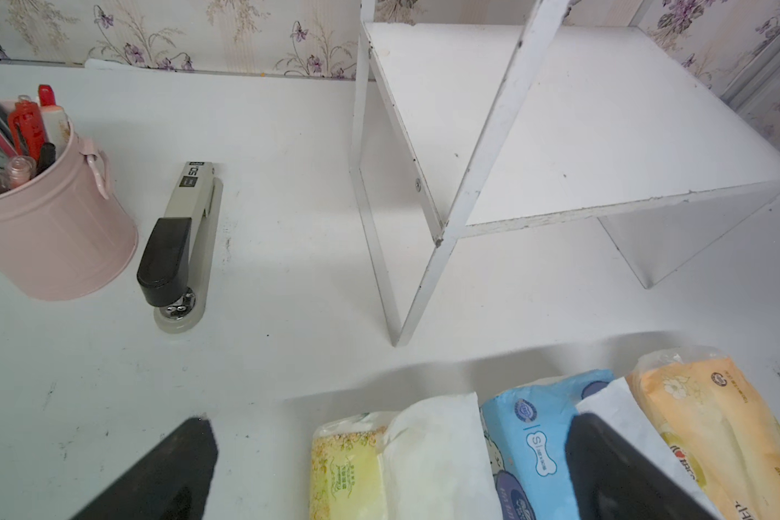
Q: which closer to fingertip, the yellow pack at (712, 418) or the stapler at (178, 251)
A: stapler
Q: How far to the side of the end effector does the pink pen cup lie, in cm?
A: left 23.4
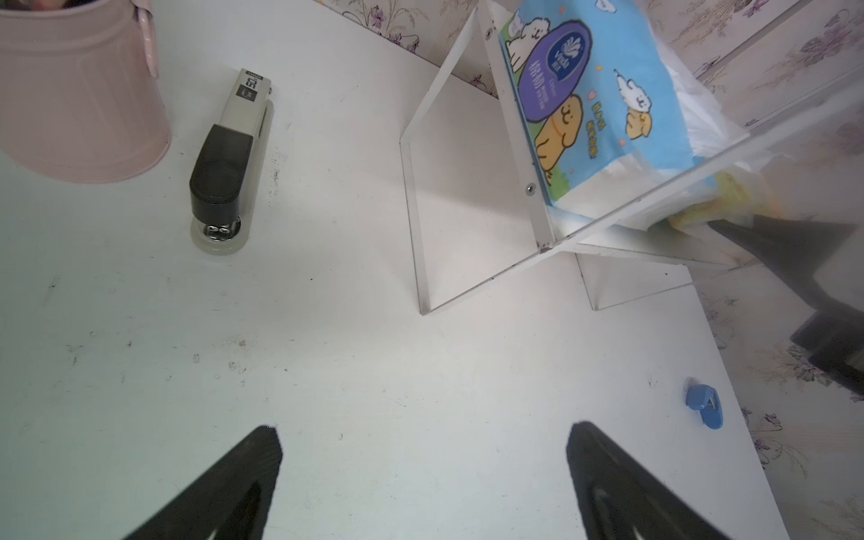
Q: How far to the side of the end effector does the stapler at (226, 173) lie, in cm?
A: left 13.3
